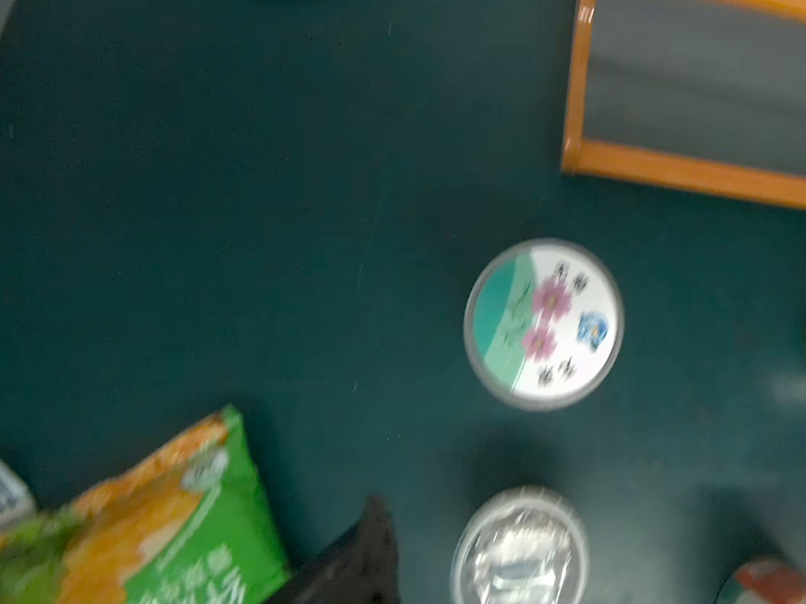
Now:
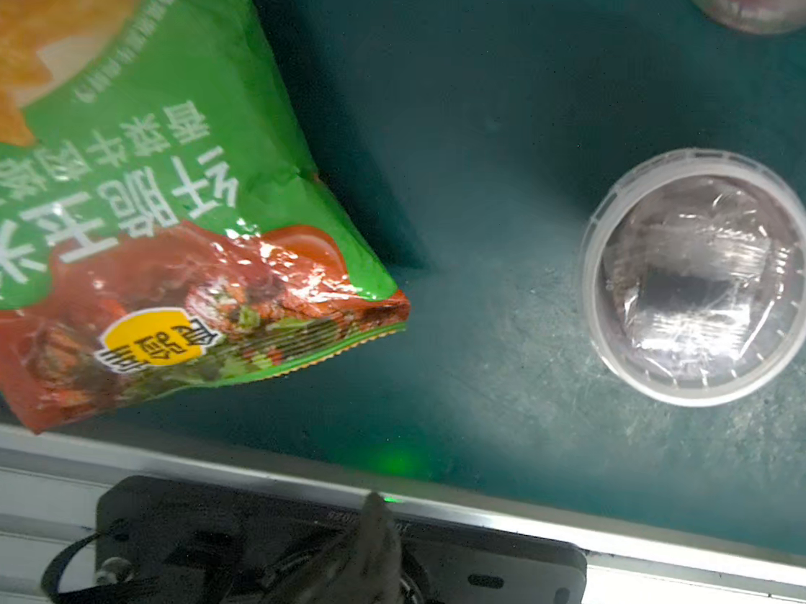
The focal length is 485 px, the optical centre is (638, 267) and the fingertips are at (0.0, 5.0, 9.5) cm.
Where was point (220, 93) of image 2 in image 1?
[238, 535]
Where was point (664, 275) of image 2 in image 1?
[501, 568]
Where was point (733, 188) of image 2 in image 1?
[527, 510]
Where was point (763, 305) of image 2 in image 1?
[561, 569]
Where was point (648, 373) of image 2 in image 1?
out of view
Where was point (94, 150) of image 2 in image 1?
[160, 593]
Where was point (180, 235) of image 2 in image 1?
out of view
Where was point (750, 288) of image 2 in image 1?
[551, 561]
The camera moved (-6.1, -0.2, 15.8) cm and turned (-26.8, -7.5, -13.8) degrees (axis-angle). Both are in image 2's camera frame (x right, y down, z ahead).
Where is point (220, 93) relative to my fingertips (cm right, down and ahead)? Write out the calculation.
In image 1: (238, 535)
Lens distortion: small
Corrected for the turn = (238, 535) rotated by (26.8, 7.5, 13.8) degrees = (344, 200)
Disparity in x = 344 - 220 = 124 px
Pixels from centre = 344 - 638 = -294 px
Depth = (focal length * move right - pixels from centre * move ahead) / disparity = (485 * (-6.1) - (-294) * 15.8) / 124 = (-2958.5 - (-4645.2)) / 124 = 1686.7 / 124 = 13.6 cm
Right of the camera ≈ -11.8 cm
Down from the camera ≈ -4.6 cm
Offset = (right, down, depth) - fingertips = (-11.8, -4.6, 13.6) - (0.0, 5.0, 9.5) = (-11.8, -9.6, 4.1) cm
Would closing now pinch that exact spot? no
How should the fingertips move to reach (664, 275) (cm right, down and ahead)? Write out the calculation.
In image 1: (501, 568)
Lens distortion: small
Corrected for the turn = (501, 568) rotated by (26.8, 7.5, 13.8) degrees = (550, 281)
Disparity in x = 550 - 664 = -114 px
Pixels from centre = 550 - 638 = -88 px
Depth = (focal length * move right - pixels from centre * move ahead) / disparity = (485 * (-6.1) - (-88) * 15.8) / (-114) = (-2958.5 - (-1390.4)) / (-114) = -1568.1 / (-114) = 13.8 cm
Right of the camera = (x - centre x) * depth / focal length = (664 - 638) * 13.8 / 485 = 0.7 cm
Down from the camera = (y - centre y) * depth / focal length = (275 - 267) * 13.8 / 485 = 0.2 cm
Offset = (right, down, depth) - fingertips = (0.7, 0.2, 13.8) - (0.0, 5.0, 9.5) = (0.7, -4.8, 4.3) cm
Would closing now pinch that exact spot? no
